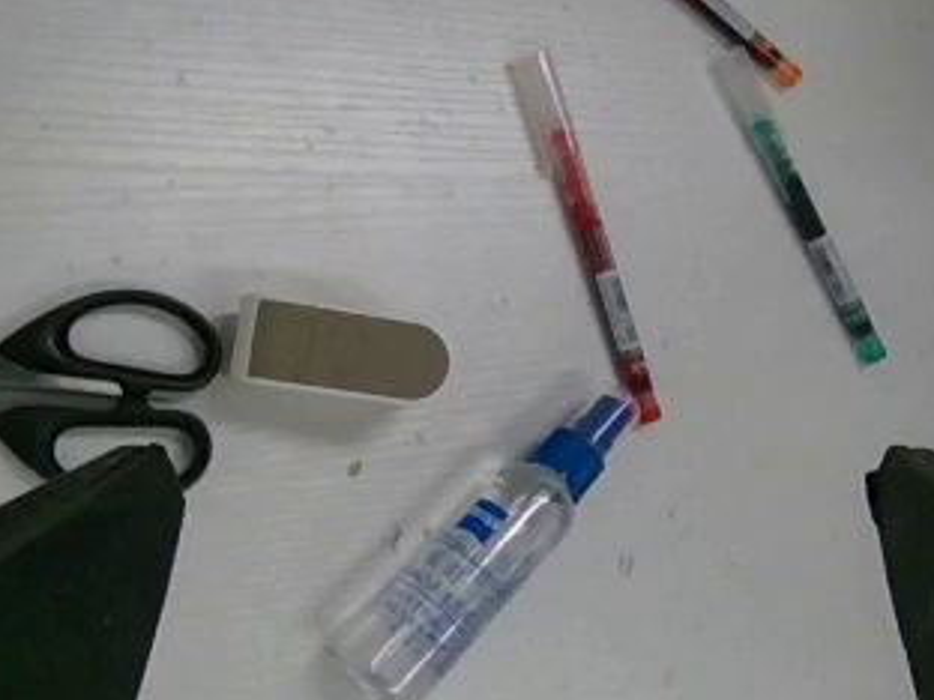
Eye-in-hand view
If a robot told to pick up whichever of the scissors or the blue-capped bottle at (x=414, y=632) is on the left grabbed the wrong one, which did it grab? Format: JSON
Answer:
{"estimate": "the blue-capped bottle"}
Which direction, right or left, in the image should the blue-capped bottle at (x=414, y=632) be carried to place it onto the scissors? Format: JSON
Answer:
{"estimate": "left"}
